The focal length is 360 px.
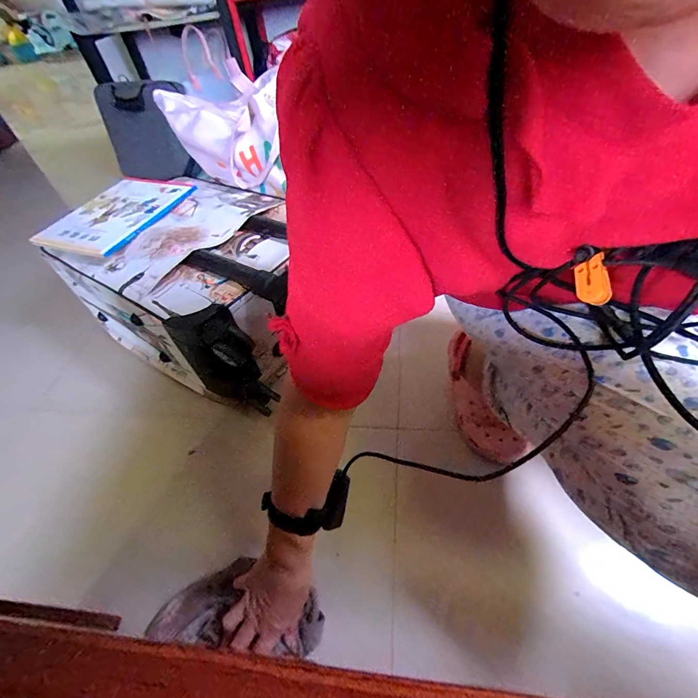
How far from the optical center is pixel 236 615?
1.471 feet

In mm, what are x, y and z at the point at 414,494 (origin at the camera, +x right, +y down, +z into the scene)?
(105, 234, 574)

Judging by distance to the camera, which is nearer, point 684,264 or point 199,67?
point 684,264

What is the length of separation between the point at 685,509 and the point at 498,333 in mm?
215

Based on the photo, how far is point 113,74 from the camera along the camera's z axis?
1.370 meters

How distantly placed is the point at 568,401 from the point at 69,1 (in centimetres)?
195.1

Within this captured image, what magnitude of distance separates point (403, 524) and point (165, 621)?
35.2 cm

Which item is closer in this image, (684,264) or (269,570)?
(684,264)

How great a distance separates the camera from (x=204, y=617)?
486 millimetres

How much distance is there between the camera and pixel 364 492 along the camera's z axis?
0.582 m

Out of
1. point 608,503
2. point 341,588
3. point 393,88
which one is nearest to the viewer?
point 393,88

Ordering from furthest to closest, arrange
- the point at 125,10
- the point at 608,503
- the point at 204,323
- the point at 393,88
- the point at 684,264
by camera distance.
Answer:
the point at 125,10 > the point at 204,323 > the point at 608,503 > the point at 684,264 > the point at 393,88

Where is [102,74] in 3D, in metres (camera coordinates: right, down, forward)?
(-0.970, -1.079, 1.406)

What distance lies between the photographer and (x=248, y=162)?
813 millimetres

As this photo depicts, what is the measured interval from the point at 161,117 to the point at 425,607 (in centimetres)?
170.5

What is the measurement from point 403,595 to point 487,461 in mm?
234

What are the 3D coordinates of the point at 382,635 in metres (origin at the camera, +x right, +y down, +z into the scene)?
(0.043, 0.372, 0.464)

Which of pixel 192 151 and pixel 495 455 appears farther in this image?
pixel 192 151

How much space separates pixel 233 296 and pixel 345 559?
44.3 cm

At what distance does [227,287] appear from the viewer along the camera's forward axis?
1.981 ft

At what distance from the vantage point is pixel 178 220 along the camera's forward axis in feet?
2.501

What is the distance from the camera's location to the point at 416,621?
0.470 meters

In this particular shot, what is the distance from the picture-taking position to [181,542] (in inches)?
23.42
